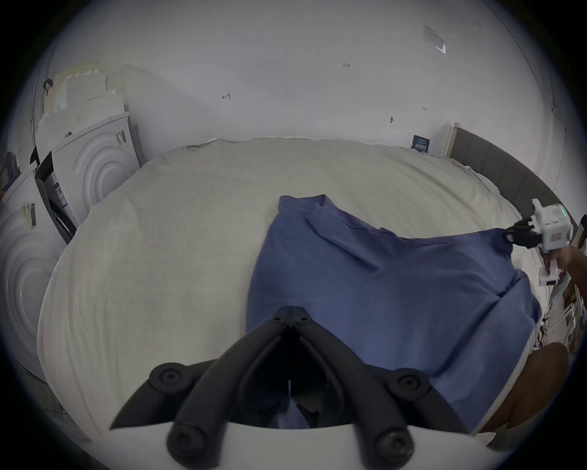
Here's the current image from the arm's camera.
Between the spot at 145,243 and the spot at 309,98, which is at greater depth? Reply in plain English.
Between the spot at 145,243 and the spot at 309,98, the more distant from the lens is the spot at 309,98.
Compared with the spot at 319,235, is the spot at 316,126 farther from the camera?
Yes.
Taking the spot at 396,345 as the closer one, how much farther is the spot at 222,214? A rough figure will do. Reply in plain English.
Along the viewing axis, the spot at 222,214 lies beyond the spot at 396,345 by 16 centimeters.
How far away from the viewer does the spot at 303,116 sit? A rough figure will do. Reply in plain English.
In this image, the depth of the spot at 303,116 is roughly 81 centimeters.
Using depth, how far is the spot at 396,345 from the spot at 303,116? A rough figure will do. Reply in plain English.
A string stretched from the spot at 396,345 to the spot at 303,116 would measure 103 centimeters.
